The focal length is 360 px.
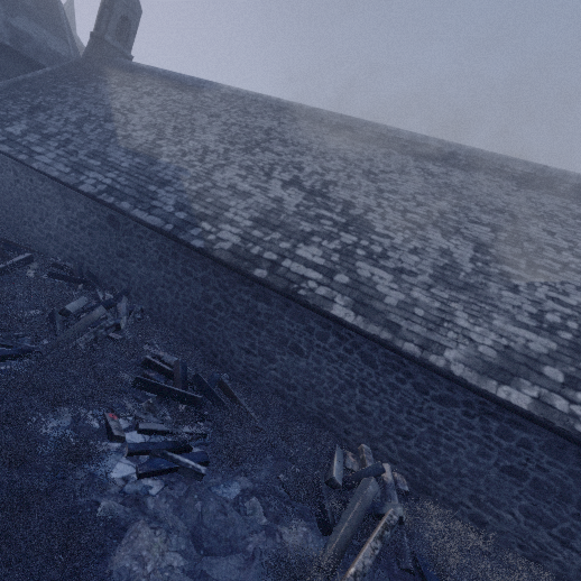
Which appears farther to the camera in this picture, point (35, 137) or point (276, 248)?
point (35, 137)

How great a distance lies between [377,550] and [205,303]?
6.50 metres

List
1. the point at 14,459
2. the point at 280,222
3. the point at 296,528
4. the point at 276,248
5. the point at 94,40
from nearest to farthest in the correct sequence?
the point at 14,459, the point at 296,528, the point at 276,248, the point at 280,222, the point at 94,40

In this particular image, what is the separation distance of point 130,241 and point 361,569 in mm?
9626

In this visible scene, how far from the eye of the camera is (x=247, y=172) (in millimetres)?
11808

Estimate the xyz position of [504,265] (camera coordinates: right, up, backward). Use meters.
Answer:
(5.21, 0.61, -9.26)

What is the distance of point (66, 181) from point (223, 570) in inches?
467

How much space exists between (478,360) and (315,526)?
435 cm

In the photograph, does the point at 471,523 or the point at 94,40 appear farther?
the point at 94,40

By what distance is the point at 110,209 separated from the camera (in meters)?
10.9

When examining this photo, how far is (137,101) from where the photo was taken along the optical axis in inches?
611

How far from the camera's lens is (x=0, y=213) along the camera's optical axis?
13.1 metres

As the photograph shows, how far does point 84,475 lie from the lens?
15.5ft

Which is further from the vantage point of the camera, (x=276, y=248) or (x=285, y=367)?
(x=276, y=248)

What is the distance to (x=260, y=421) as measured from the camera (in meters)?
7.69

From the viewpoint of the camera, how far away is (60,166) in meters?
12.0

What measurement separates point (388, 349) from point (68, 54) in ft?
84.9

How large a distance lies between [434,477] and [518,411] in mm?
2096

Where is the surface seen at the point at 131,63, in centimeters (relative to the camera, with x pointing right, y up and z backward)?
(-849, 1206, -1887)

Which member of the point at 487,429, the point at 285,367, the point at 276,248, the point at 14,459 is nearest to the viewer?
the point at 14,459

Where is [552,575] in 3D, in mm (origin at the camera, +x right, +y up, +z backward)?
(4634, -5090, -6598)

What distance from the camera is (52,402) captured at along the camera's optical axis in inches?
217

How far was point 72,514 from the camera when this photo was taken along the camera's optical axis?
13.5 feet
